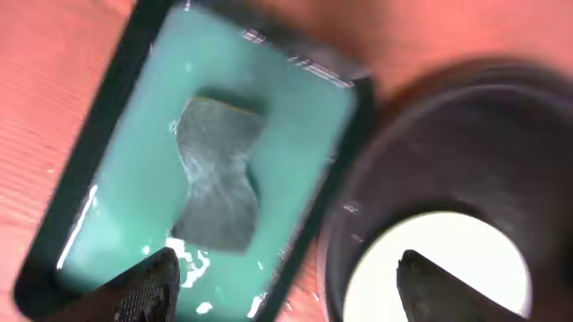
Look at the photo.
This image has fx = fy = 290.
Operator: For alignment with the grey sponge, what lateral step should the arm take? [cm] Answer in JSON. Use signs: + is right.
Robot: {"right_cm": -5.3}
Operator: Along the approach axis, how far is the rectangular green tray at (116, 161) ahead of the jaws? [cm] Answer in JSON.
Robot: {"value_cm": 13.9}
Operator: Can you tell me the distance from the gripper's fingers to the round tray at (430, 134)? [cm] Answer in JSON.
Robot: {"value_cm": 23.5}
